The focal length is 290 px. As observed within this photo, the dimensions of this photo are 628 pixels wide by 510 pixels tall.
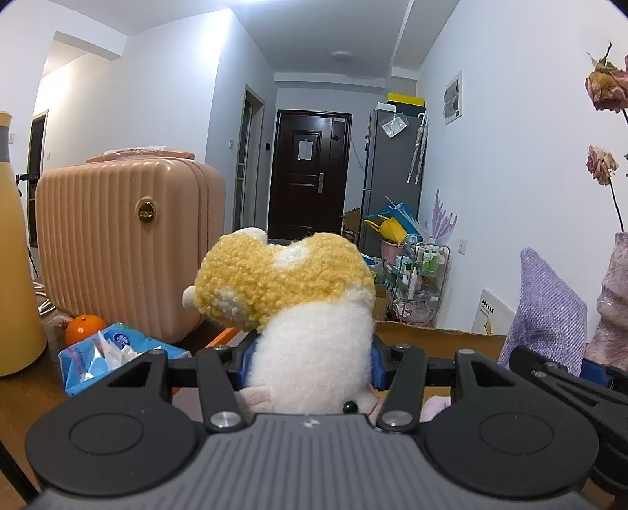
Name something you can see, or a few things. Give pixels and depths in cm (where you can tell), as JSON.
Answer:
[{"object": "pink suitcase", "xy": [118, 243], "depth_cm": 29.5}, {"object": "blue tissue pack", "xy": [110, 357], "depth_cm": 21.3}, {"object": "yellow bottle", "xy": [16, 275]}]

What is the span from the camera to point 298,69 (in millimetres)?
3675

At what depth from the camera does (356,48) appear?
2808 millimetres

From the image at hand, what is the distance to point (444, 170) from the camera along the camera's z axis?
2.005 meters

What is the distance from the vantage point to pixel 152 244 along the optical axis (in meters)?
0.292

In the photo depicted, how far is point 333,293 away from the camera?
0.128 metres

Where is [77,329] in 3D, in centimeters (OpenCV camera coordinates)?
(-27.8, 8.0, 25.9)

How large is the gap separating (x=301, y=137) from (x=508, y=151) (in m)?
3.664

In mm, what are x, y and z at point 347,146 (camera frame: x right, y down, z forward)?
(536, -1750, 4207)

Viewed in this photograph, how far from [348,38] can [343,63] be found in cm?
75.0

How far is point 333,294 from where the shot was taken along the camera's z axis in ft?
0.419

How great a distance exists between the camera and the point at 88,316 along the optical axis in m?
0.281

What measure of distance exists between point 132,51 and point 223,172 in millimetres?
1862

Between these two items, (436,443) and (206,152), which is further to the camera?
(206,152)

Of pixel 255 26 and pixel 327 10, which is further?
pixel 255 26

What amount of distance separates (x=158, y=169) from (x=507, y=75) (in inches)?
59.70

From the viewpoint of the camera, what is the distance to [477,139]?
1.397 metres

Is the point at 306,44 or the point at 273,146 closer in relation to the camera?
the point at 306,44
